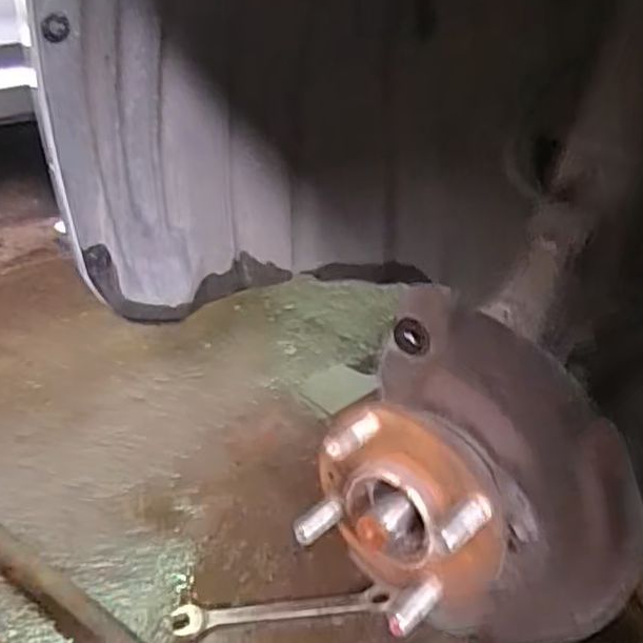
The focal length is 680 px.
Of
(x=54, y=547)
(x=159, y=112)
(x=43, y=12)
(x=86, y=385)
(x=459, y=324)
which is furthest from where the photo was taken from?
(x=86, y=385)

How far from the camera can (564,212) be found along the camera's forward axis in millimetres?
401

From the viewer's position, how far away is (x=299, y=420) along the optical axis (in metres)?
1.006

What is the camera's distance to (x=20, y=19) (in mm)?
1320

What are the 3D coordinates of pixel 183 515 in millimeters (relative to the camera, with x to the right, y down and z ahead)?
(-169, 237, 836)

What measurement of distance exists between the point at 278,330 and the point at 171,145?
641 millimetres

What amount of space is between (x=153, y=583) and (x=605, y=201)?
23.90 inches

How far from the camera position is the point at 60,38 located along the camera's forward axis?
47.4 centimetres

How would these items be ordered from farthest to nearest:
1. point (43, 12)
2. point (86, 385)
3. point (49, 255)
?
point (49, 255) > point (86, 385) > point (43, 12)

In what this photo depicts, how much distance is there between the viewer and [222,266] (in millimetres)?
720

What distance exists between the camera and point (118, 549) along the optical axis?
0.790 meters

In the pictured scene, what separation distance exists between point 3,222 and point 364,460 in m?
1.677

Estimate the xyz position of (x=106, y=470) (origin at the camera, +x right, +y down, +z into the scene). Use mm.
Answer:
(-292, 203, 923)

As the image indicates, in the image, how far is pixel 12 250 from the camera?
1.630 m

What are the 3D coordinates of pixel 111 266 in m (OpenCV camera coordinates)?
(-0.188, -0.049, 0.606)

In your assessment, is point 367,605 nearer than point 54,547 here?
Yes

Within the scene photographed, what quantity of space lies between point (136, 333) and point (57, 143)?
2.366 ft

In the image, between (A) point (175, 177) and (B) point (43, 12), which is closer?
(B) point (43, 12)

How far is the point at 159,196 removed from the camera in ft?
2.088

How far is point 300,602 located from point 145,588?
0.170m

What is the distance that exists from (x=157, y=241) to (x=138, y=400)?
1.568ft

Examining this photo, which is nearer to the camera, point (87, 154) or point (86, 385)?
point (87, 154)

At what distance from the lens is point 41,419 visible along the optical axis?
1.042 meters
